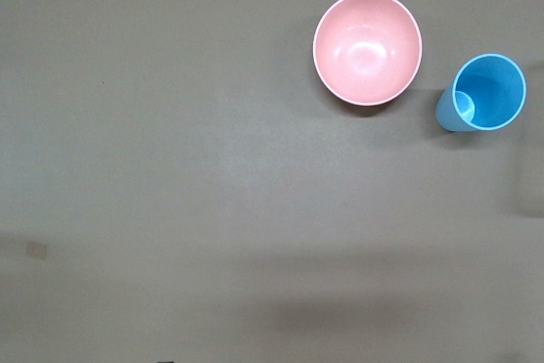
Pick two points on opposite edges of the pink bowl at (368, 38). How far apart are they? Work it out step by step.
Actual size ≈ 13.5 cm
Edge pixels: (313, 52), (421, 52)
Apparent size = 421 - 313 = 108 px
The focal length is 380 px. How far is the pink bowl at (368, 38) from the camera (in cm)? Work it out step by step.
Distance from the camera = focal length · actual size / apparent size = 380 · 13.5 / 108 = 47.5 cm
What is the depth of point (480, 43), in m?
0.515
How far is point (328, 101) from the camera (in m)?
0.524
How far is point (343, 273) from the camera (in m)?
0.555
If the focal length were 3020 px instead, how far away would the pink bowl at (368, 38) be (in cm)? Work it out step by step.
Distance from the camera = focal length · actual size / apparent size = 3020 · 13.5 / 108 = 377.5 cm
